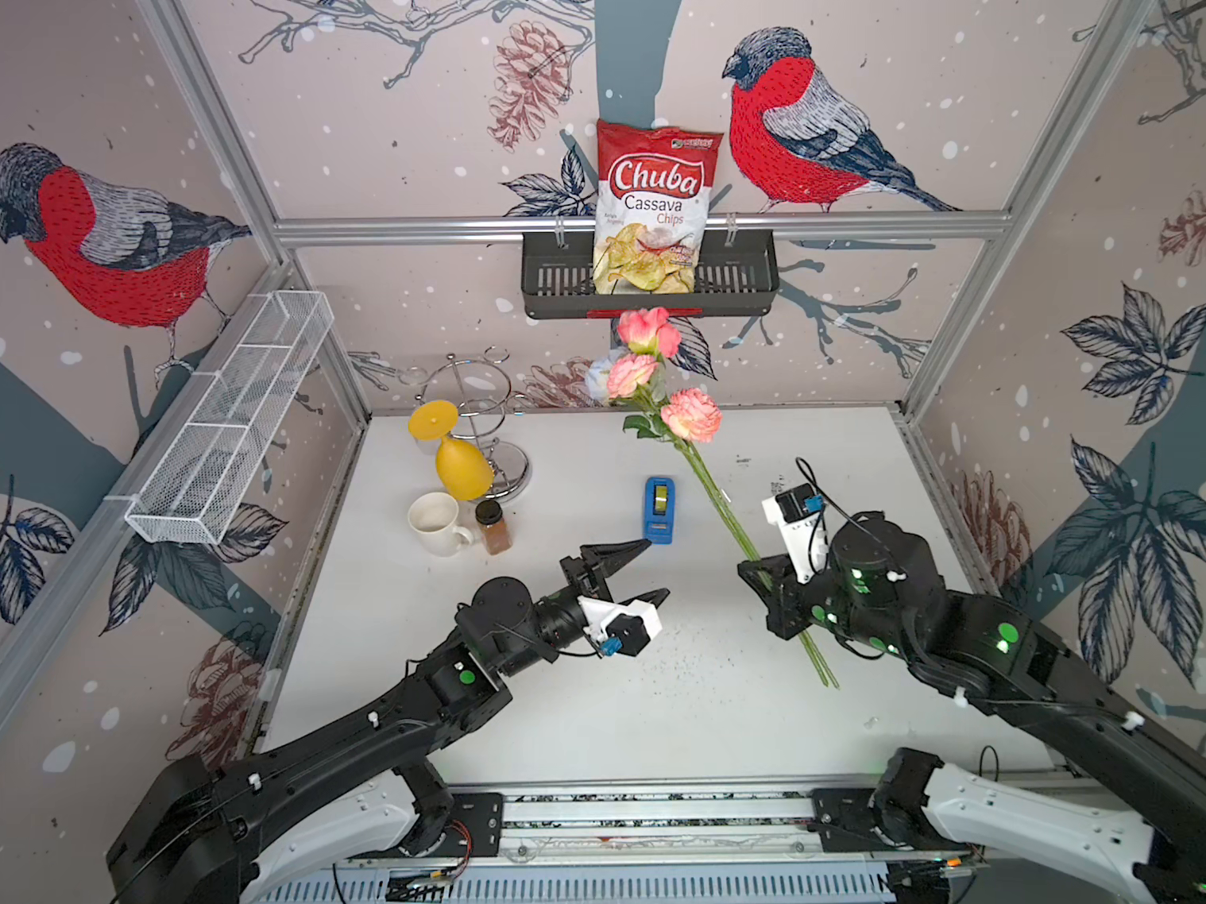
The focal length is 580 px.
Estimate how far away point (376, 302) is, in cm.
107.8
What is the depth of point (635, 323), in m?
0.768
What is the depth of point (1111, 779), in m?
0.429
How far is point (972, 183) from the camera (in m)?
0.921
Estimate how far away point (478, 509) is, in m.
0.952
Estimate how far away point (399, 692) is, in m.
0.544
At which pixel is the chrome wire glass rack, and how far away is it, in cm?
(477, 383), 122.5 cm
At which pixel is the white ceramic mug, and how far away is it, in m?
(434, 516), 0.991 m
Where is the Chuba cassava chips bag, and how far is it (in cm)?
(651, 218), 86.3 cm
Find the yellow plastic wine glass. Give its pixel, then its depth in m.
(462, 470), 0.921 m
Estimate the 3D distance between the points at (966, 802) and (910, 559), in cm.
34.2
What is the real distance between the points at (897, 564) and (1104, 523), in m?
0.552
